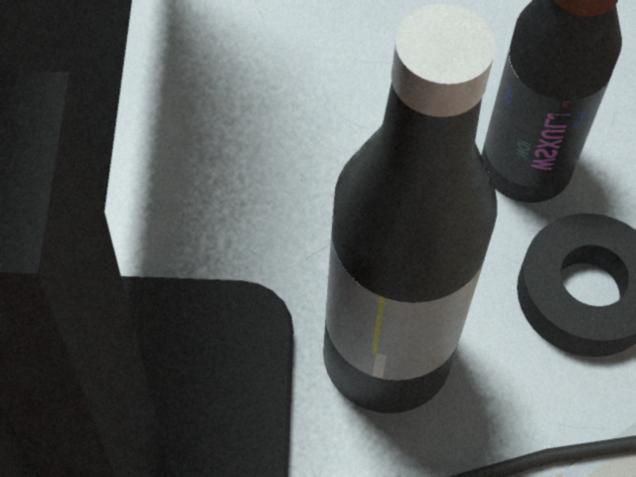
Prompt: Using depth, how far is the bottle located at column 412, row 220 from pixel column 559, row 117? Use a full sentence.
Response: distance from the bottle located at column 412, row 220 to pixel column 559, row 117 is roughly 155 mm

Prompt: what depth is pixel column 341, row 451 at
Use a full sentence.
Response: Pixel column 341, row 451 has a depth from the camera of 544 mm.

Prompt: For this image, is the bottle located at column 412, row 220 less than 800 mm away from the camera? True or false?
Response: True

